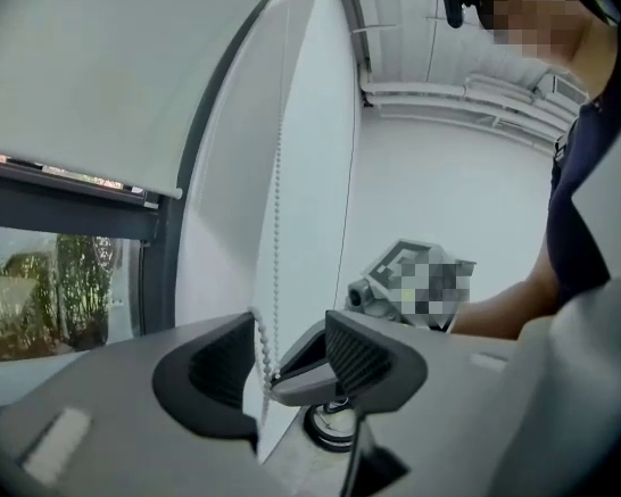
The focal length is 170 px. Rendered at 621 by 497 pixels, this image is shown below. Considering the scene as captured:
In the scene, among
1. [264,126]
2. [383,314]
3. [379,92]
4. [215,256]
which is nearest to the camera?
[383,314]

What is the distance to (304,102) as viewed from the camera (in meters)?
0.291

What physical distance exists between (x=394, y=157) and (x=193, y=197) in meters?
1.792

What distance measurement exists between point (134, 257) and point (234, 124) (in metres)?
0.452

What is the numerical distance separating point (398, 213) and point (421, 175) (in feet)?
1.479

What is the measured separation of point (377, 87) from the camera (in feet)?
3.713

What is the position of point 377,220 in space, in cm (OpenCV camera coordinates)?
(62.0, -25.6, 153.8)

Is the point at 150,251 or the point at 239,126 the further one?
the point at 150,251

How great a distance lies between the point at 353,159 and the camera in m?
1.032

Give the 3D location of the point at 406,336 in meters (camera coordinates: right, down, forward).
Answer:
(0.046, 0.042, 0.074)

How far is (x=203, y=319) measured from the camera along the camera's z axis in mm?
305

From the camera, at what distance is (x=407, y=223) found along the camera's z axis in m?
1.461

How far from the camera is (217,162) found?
28.3 cm

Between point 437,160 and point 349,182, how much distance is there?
117.3 cm

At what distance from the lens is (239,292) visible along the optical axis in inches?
10.44

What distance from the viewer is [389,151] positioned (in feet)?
4.927

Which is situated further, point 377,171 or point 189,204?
point 377,171
